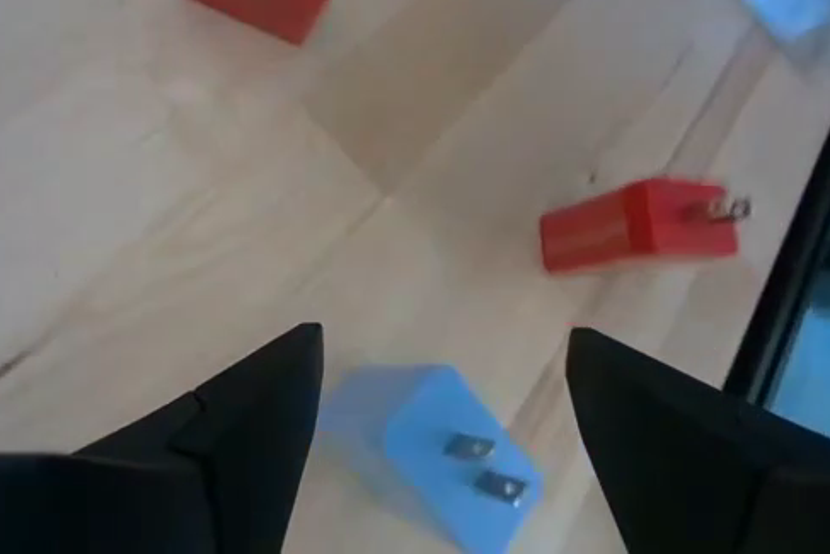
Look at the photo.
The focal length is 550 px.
1. If y coordinates were measured upward from the bottom edge of the photo, which of the blue plug block located at (399, 409) or the red plug block located at (665, 219) would have the larger y?
the red plug block
2. If the blue plug block located at (399, 409) were turned to face the red plug block located at (665, 219), would it be facing to the right or left in the photo?
right
3. Seen from the camera, would moving leftward make the gripper's sideways miss of the red plug block located at (665, 219) worse?
yes
